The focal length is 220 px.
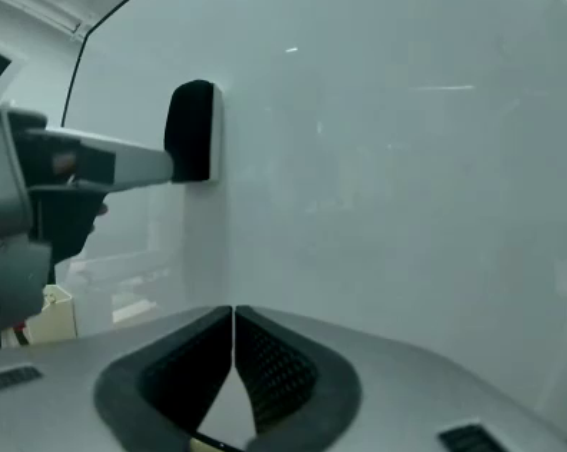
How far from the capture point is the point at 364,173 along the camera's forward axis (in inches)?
6.97

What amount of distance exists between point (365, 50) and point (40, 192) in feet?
0.922

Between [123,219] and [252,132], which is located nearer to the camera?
[252,132]

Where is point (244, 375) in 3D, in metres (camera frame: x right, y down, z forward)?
(-0.017, 0.078, 0.101)

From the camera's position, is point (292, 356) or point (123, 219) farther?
point (123, 219)

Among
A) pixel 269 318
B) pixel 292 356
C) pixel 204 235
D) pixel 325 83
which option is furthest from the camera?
pixel 204 235

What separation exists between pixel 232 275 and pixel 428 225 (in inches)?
6.96

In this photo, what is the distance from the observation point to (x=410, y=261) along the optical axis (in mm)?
171

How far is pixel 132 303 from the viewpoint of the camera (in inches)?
9.71

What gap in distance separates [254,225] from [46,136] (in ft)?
0.564

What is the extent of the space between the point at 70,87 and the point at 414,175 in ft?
2.312

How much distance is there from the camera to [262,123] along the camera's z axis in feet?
0.640

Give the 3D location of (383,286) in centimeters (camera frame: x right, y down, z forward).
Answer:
(8.2, 5.0, 17.7)

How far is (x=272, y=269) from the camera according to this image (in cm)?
19.8

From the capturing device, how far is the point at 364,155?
6.94 inches

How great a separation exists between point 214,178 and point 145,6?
1.415ft

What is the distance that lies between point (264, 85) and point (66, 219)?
0.213 m

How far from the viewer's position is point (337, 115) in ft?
0.589

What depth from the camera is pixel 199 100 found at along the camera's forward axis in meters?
0.176

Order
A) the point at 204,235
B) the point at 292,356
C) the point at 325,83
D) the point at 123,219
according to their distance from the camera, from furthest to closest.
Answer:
the point at 123,219 > the point at 204,235 > the point at 325,83 > the point at 292,356

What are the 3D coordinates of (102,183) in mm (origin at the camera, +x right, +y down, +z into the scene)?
(-104, -23, 95)

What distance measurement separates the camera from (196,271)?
0.217 m
